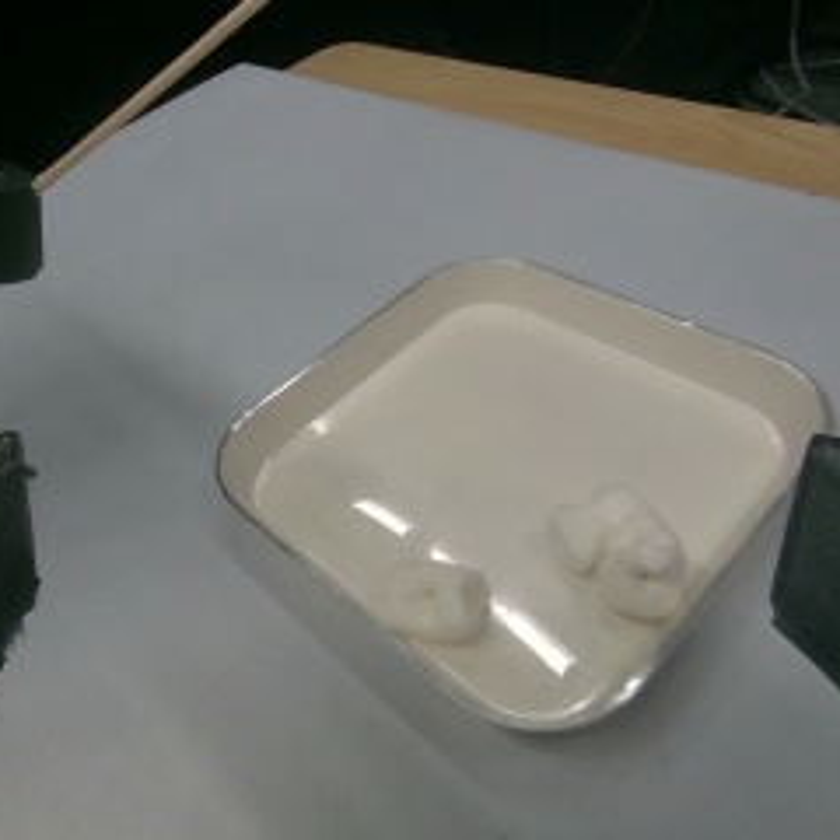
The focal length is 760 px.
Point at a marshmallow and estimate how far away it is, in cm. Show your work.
Position in the image: (435, 589)
Opposite edges: (391, 598), (488, 606)
Span in pixels = √((488 − 391)² + (606 − 598)²) = 97 px
Actual span ≈ 2.7 cm
Depth = focal length × actual span ÷ span in pixels = 760 × 2.7 ÷ 97 = 21.2 cm
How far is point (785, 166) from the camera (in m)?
0.369
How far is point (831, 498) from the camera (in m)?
0.079
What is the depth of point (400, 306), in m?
0.295
